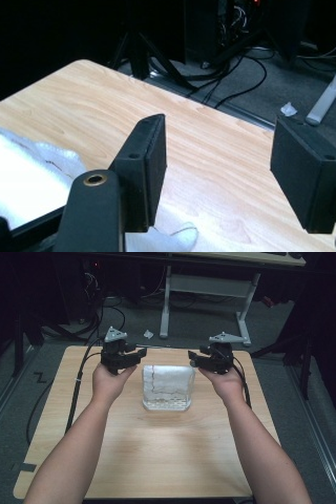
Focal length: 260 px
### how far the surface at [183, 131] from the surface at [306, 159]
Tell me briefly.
Somewhere around 34.8 centimeters.

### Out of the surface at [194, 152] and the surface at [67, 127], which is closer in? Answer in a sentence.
That would be the surface at [194, 152].

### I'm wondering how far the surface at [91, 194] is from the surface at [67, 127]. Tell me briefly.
Roughly 42.0 centimeters in a straight line.

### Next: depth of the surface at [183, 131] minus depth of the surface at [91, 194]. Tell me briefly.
Around 35.7 centimeters, I think.

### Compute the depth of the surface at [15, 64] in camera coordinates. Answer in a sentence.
It's roughly 113.6 centimeters from the lens.

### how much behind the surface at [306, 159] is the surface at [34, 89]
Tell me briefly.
About 48.1 centimeters further away.

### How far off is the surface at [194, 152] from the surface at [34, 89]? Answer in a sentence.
It comes to 36.2 centimeters.

